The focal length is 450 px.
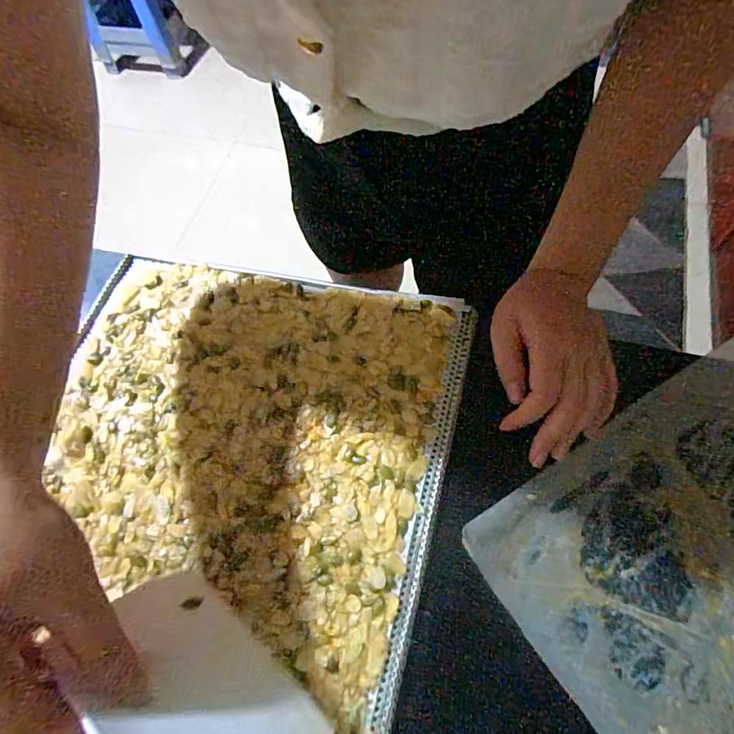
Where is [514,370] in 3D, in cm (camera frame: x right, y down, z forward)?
(10.8, 0.5, 32.5)

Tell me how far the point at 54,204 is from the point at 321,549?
0.26m

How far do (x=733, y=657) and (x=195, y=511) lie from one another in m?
0.35

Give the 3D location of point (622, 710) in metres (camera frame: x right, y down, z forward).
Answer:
(0.147, 0.199, 0.236)

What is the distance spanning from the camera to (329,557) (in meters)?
0.29

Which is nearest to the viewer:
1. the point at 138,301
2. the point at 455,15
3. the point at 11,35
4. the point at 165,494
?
the point at 455,15

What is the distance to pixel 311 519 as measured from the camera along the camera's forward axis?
1.004 ft

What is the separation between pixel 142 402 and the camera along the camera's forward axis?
36.2cm

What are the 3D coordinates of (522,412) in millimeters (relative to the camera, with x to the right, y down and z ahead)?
(111, 34, 313)

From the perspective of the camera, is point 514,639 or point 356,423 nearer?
point 514,639

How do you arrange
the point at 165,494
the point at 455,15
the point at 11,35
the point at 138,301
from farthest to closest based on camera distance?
the point at 138,301, the point at 165,494, the point at 11,35, the point at 455,15

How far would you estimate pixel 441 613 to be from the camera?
0.27 m

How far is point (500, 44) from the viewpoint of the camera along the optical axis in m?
0.21

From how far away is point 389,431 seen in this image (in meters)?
0.33

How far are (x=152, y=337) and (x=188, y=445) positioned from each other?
0.354 feet

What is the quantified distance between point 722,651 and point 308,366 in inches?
13.05

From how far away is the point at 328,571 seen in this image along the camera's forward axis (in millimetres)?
289

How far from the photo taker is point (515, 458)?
31.1cm

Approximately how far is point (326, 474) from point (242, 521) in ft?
0.21

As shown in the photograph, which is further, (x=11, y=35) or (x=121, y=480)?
(x=121, y=480)

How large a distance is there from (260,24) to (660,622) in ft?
1.27

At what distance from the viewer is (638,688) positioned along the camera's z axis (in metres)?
0.24

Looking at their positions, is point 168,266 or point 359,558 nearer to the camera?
point 359,558
